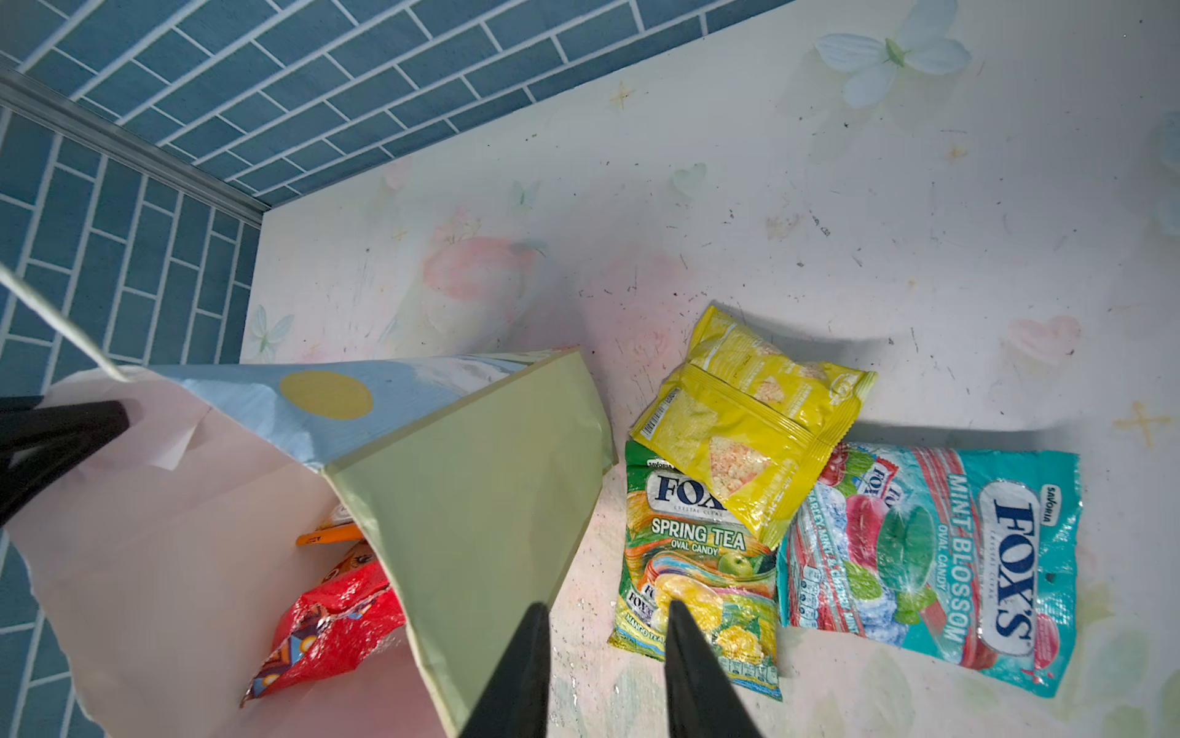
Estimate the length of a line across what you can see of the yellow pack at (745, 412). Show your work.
Physical size ≈ 12.8 cm
Edge pixels: (677, 370), (826, 462)
Size in the image = √((826 − 677)² + (462 − 370)²) = 175 px
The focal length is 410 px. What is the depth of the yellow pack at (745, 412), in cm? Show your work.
Distance = focal length × physical size / size in the image = 410 × 12.8 / 175 = 30.0 cm
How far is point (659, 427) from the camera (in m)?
0.347
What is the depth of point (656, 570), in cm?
32.5
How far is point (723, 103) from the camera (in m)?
0.412
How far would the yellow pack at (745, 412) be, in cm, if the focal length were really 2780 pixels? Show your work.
Distance = focal length × physical size / size in the image = 2780 × 12.8 / 175 = 203.3 cm
